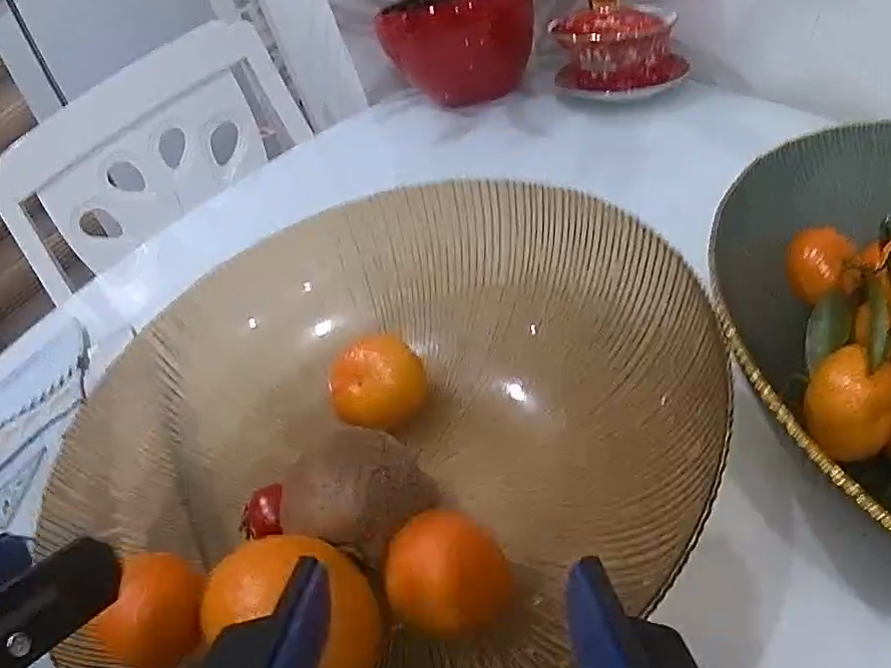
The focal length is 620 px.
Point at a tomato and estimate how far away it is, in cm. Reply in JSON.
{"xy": [262, 515], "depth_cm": 23.9}
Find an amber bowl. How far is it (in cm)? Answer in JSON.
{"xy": [573, 424], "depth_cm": 24.8}
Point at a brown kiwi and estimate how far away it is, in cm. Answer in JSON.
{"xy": [356, 487], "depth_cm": 21.4}
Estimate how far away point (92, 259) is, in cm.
62.1
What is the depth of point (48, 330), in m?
0.516
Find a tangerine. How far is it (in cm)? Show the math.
Position in the image: (445, 578)
Endpoints: (392, 539), (501, 615)
Span in pixels = sqrt((501 - 392)^2 + (615 - 539)^2) = 133 px
Physical span ≈ 4.3 cm
Distance = focal length * physical span / span in pixels = 620 * 4.3 / 133 = 20.0 cm
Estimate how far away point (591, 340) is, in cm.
25.0
